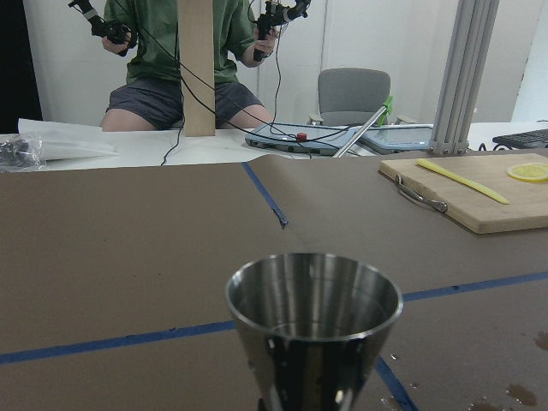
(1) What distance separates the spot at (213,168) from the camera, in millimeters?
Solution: Its depth is about 646 millimeters.
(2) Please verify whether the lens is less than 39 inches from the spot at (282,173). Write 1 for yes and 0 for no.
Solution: 1
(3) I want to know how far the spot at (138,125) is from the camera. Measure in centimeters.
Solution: About 135.3 centimeters.
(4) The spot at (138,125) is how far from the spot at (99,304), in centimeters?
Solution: Around 113.7 centimeters, point to point.
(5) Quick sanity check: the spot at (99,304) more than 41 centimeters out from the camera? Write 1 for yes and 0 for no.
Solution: 0
